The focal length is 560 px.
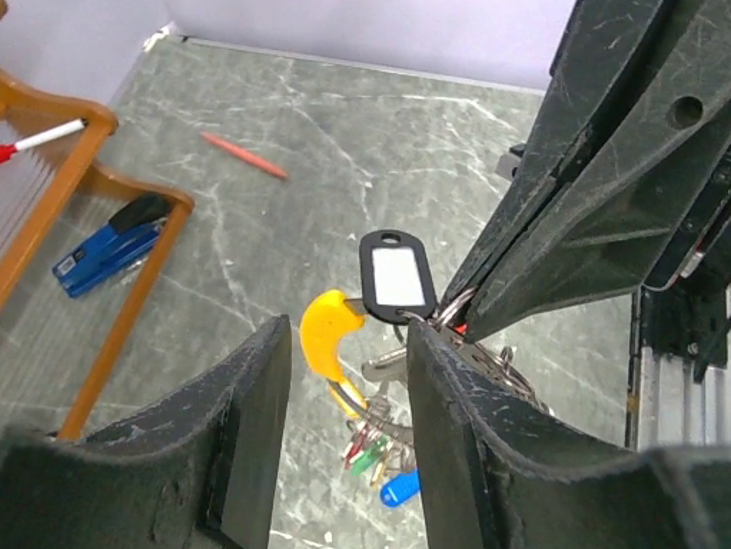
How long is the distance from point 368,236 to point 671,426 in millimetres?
494

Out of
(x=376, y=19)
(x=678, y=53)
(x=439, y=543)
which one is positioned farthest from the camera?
(x=376, y=19)

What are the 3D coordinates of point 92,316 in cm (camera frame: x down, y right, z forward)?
(4.8, -31.1, 62.9)

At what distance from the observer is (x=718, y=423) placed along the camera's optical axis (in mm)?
549

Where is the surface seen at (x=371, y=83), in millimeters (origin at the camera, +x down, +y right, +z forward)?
(-267, 8, 776)

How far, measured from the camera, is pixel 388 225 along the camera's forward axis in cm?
66.9

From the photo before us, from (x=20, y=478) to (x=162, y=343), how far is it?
61.2 cm

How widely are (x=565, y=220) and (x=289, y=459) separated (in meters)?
0.466

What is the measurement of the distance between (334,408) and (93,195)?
41.4 centimetres

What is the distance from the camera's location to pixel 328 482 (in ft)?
1.770

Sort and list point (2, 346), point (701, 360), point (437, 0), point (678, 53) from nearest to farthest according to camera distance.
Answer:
point (678, 53) < point (701, 360) < point (2, 346) < point (437, 0)

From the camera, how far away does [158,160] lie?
729mm

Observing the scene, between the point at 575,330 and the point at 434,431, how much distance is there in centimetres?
53.8

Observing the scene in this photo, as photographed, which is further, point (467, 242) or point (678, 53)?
point (467, 242)

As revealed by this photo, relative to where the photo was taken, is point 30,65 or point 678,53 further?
point 30,65

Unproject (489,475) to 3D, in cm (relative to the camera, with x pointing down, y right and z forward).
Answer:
(2.5, 1.5, 7.0)

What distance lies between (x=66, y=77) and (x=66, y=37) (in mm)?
49

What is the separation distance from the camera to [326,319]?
0.606 ft

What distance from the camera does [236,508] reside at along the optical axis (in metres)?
0.089

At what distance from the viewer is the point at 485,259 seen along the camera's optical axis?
5.96 inches

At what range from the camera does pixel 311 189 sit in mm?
697

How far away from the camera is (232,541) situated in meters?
0.087

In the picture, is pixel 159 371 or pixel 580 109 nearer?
pixel 580 109
